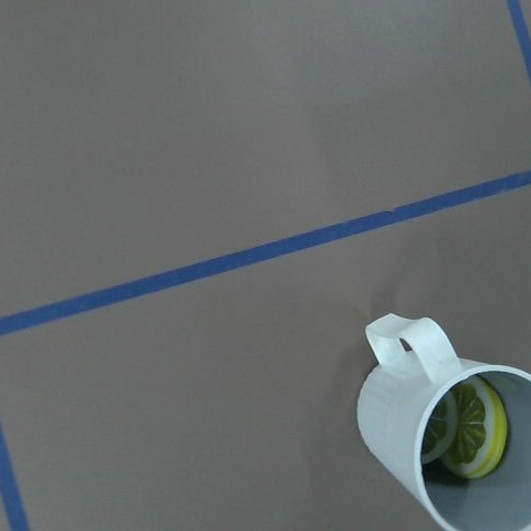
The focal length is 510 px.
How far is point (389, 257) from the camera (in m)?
0.343
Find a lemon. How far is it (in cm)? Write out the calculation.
Location: (474, 454)
Endpoints: (469, 478), (483, 380)
Size in the image = √((483 - 469)² + (478 - 380)²) = 99 px
Actual size ≈ 5.7 cm
Distance = focal length · actual size / size in the image = 510 · 5.7 / 99 = 29.4 cm
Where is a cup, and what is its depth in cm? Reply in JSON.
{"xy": [403, 389], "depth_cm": 27.5}
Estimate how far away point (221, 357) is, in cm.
32.0
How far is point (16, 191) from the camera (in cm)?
30.2
